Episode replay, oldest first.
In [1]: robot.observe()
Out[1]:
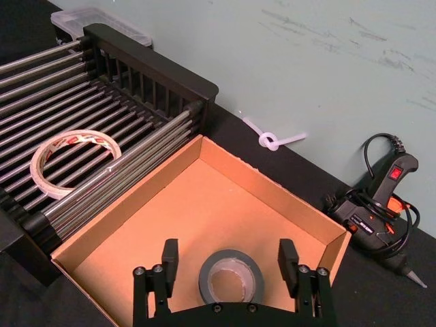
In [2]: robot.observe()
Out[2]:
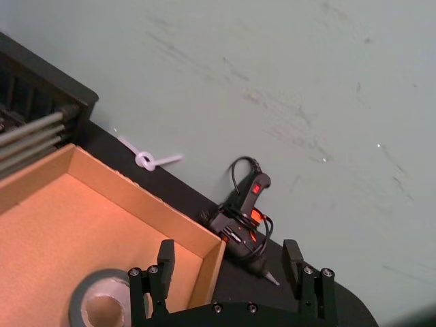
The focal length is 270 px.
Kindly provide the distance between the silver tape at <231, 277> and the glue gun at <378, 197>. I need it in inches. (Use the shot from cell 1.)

6.9 inches

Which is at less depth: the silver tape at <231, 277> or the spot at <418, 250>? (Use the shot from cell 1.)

the silver tape at <231, 277>

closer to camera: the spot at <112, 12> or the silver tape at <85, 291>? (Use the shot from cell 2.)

the silver tape at <85, 291>

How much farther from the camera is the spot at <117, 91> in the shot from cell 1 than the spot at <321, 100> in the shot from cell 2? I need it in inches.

3.5 inches

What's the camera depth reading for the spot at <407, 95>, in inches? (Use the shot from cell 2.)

11.2 inches

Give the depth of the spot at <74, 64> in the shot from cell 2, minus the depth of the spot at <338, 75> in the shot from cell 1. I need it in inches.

2.9 inches

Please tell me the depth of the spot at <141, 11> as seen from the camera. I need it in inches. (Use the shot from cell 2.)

12.4 inches

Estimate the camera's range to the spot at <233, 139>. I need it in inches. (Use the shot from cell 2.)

14.0 inches

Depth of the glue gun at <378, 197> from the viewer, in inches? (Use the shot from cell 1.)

11.2 inches

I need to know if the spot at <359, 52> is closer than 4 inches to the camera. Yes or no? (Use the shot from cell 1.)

no

